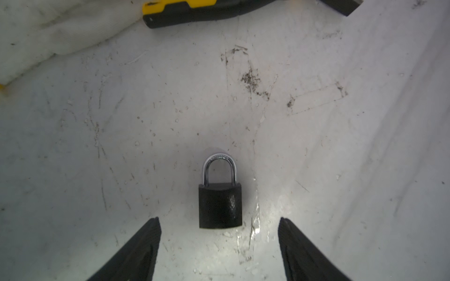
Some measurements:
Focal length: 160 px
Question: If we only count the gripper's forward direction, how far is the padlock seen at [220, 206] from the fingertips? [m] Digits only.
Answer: 0.019

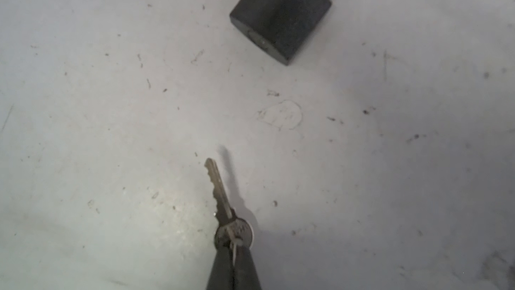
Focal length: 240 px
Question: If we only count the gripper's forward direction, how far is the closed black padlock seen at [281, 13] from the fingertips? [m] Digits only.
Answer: 0.042

